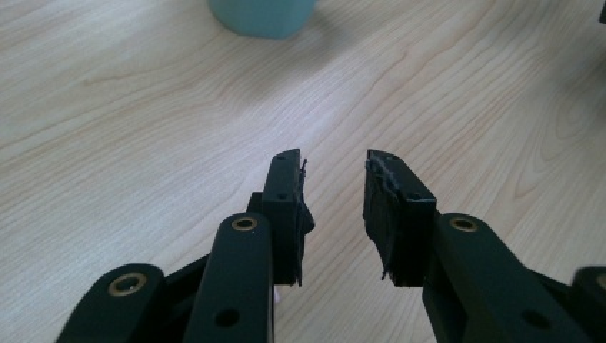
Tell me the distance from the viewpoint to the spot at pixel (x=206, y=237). 6.2 inches
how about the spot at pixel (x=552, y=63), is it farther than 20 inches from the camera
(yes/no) No
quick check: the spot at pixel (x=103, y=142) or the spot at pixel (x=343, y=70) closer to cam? The spot at pixel (x=103, y=142)
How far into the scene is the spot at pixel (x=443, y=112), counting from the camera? 8.8 inches
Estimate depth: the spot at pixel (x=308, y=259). 6.6 inches
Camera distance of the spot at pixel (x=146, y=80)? 6.9 inches
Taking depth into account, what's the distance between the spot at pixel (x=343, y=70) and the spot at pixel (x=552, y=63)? 8.2 inches
